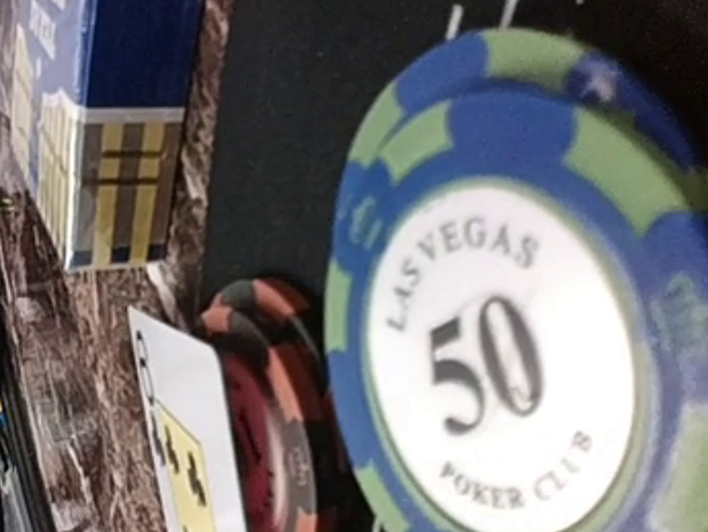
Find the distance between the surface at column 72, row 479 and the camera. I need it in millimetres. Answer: about 228 mm
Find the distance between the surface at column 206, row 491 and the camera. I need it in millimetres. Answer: about 96 mm
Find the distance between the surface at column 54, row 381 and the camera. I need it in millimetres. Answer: about 237 mm
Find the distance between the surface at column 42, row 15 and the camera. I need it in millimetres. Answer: about 123 mm
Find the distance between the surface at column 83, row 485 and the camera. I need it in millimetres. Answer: about 218 mm
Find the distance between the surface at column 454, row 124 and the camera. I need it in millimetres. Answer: about 50 mm
